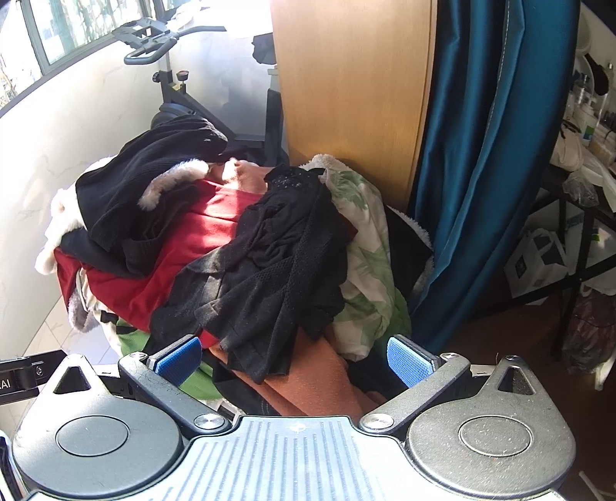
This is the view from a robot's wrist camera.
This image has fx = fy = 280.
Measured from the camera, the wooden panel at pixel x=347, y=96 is 48.7 cm away.
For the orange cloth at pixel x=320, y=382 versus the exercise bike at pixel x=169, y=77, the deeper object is the exercise bike.
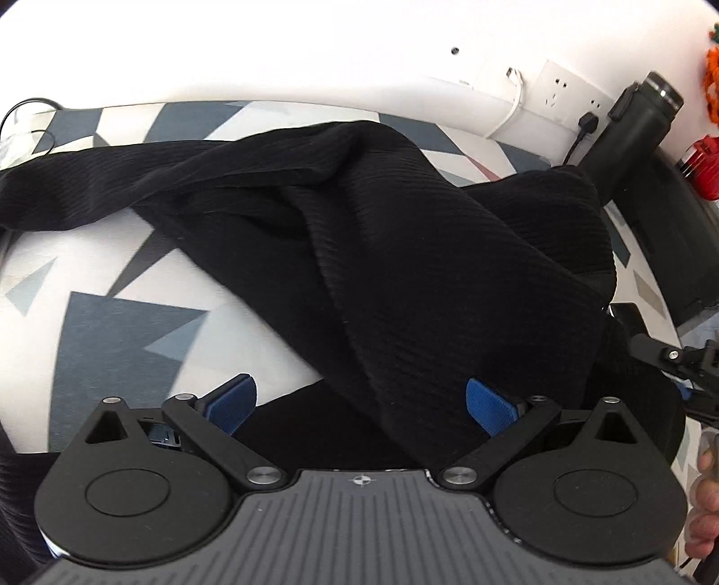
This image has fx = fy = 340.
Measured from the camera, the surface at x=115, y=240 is 21.4 cm away.
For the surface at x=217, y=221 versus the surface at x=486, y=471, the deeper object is the surface at x=217, y=221.
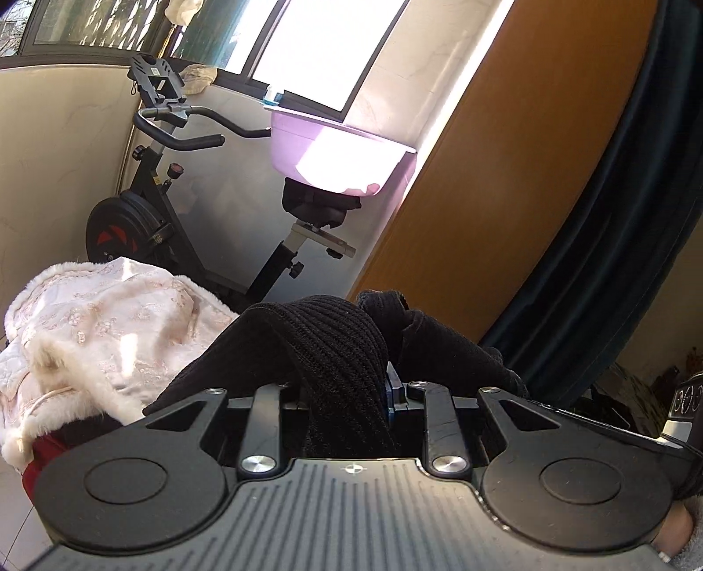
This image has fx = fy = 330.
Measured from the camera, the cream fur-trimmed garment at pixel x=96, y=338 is 36.7 cm away.
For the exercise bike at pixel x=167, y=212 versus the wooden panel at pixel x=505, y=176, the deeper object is the exercise bike.
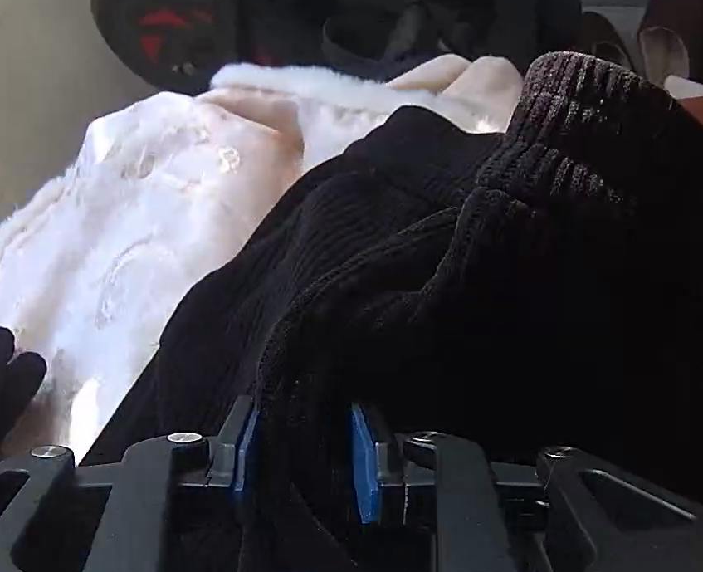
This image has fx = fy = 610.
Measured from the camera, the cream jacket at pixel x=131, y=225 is 36.8 cm away.
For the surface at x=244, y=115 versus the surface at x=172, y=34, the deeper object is the surface at x=172, y=34.
